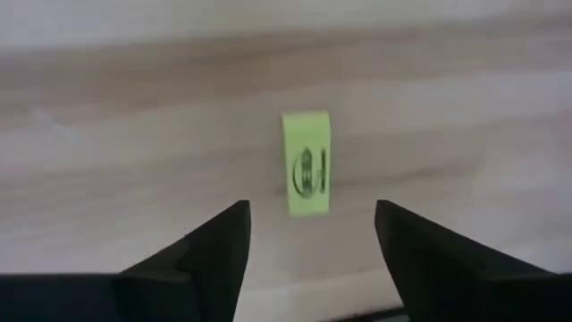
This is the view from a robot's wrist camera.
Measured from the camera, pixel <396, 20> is 11.3 centimetres away.
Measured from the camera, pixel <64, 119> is 11.0 centimetres away.
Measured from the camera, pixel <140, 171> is 12.5 centimetres away.
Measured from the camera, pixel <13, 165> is 11.5 centimetres away.
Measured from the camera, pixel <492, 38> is 12.3 centimetres away.
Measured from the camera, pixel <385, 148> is 14.0 centimetres away.
